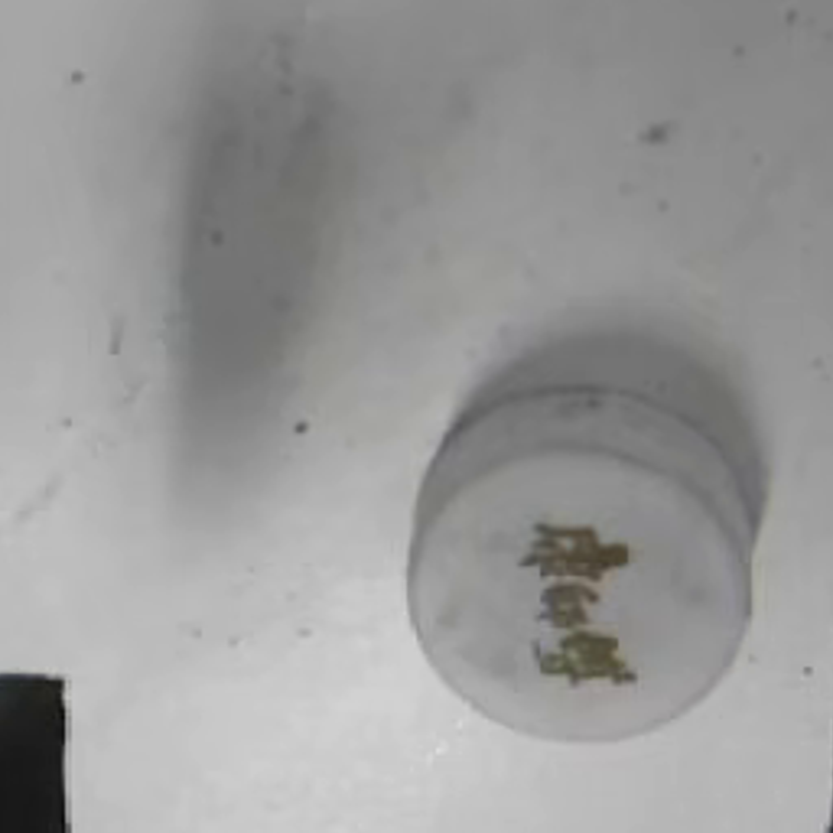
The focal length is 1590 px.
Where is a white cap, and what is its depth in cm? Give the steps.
Pixel: (580, 551)
Edges: (582, 392), (582, 740)
Apparent size = 740 - 392 = 348 px
True size ~ 3.0 cm
Depth = focal length * true size / apparent size = 1590 * 3.0 / 348 = 13.7 cm
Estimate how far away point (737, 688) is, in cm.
14.6
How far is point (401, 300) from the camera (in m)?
0.13
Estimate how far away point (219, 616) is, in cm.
15.1
